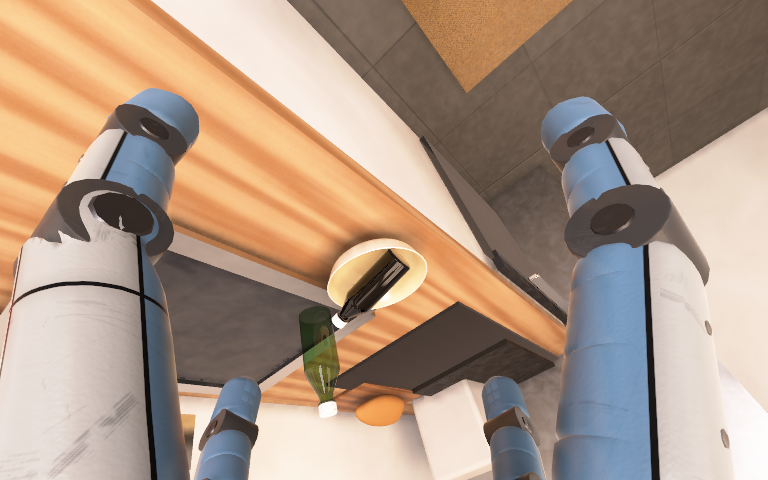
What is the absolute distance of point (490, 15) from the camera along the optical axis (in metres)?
1.270

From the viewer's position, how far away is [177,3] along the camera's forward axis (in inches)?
17.50

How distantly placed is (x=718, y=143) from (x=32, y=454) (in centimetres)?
299.1

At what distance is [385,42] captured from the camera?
1.255 metres

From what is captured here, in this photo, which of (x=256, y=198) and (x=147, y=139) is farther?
(x=256, y=198)

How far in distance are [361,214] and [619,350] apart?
21.63 inches

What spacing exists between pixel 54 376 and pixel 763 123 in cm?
305.4

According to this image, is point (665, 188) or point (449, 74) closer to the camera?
point (449, 74)

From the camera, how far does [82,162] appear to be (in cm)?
6.8

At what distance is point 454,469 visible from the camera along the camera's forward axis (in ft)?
3.940

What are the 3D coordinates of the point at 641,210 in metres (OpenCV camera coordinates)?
(0.044, -0.005, 0.060)

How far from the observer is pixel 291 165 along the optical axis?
486 millimetres

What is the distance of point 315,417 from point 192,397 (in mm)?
423

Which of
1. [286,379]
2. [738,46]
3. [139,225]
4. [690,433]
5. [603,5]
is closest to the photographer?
[690,433]

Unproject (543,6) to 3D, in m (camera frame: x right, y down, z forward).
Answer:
(0.589, -0.862, 1.293)

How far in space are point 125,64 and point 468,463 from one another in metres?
1.359

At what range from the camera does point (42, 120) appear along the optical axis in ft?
1.217

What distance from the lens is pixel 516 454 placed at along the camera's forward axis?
0.125 m

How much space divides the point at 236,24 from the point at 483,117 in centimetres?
125.6

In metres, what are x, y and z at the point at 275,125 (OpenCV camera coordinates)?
(-0.136, -0.143, 0.439)

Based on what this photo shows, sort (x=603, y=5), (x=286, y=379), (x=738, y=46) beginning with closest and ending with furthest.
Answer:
(x=286, y=379) < (x=603, y=5) < (x=738, y=46)

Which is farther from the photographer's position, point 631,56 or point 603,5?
point 631,56

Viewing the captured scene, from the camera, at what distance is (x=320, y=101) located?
67.9 cm
